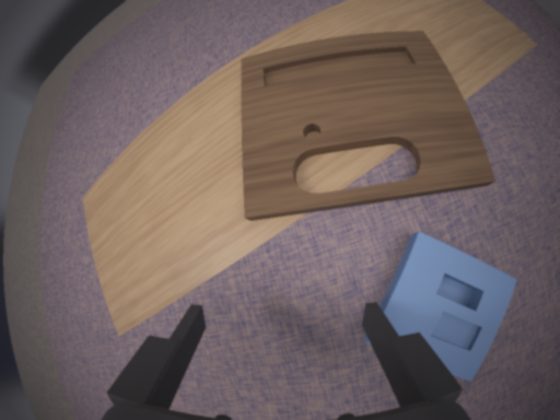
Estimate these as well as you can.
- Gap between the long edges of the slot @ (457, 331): 2 cm
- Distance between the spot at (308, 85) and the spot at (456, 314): 22 cm
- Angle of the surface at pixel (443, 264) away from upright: 90°
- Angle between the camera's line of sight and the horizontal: 70°
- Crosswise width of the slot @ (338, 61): 3 cm
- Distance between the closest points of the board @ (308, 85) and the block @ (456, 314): 3 cm
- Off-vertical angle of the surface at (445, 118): 90°
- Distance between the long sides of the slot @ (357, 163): 4 cm
